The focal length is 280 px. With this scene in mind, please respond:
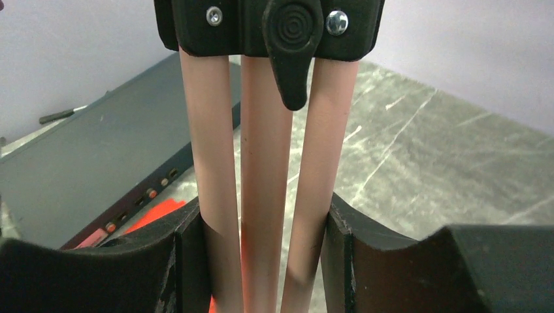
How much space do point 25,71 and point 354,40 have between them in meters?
0.75

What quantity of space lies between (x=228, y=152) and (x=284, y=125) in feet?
0.07

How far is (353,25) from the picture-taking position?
77mm

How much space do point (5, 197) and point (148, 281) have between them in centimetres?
52.8

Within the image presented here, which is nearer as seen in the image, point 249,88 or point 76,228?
point 249,88

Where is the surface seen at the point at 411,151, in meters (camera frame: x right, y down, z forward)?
(0.192, -0.005, 0.417)

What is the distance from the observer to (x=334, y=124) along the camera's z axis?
0.09 metres

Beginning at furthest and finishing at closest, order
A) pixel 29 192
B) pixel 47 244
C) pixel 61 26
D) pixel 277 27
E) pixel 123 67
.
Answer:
pixel 123 67 > pixel 61 26 > pixel 29 192 > pixel 47 244 > pixel 277 27

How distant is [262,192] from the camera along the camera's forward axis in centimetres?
10.5

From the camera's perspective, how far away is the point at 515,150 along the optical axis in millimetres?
390

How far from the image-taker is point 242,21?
7.6cm

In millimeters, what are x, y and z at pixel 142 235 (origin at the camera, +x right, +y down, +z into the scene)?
(-41, 24, 82)

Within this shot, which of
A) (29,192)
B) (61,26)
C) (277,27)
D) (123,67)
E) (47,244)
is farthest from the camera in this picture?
(123,67)

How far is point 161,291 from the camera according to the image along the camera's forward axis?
74mm

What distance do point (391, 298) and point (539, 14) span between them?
46.2 centimetres

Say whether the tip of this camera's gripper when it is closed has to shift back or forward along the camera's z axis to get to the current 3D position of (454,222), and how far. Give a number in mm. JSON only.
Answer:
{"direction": "forward", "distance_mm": 186}

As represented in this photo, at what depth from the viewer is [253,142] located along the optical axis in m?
0.10

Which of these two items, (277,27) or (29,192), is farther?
(29,192)

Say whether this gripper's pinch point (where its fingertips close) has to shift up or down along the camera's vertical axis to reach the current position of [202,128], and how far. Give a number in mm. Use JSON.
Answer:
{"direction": "up", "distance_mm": 27}

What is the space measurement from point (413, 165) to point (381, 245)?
372 mm

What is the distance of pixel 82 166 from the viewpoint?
17.55 inches

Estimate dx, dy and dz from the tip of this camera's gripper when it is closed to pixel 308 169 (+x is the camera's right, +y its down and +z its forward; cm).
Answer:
(1.5, -1.3, -4.8)

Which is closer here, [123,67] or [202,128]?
[202,128]

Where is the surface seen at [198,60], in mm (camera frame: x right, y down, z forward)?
(-23, -27, 80)

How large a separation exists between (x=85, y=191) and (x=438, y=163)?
508 mm

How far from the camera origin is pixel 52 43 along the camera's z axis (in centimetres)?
57.5

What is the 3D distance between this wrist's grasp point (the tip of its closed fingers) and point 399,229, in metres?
0.25
